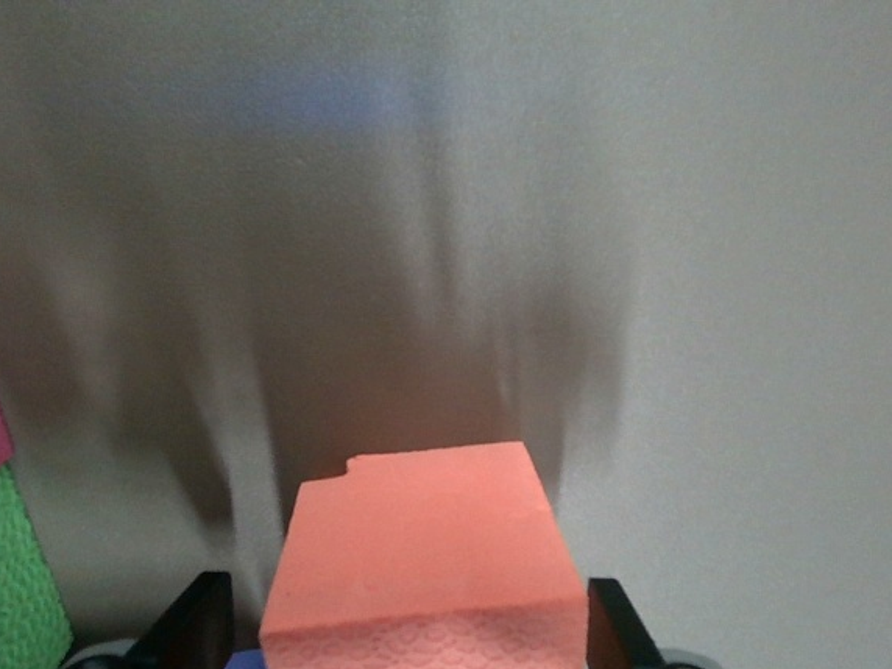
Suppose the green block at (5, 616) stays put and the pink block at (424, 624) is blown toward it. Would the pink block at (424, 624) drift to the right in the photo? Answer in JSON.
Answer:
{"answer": "no"}
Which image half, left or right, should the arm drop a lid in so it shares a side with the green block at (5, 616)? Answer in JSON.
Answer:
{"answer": "left"}
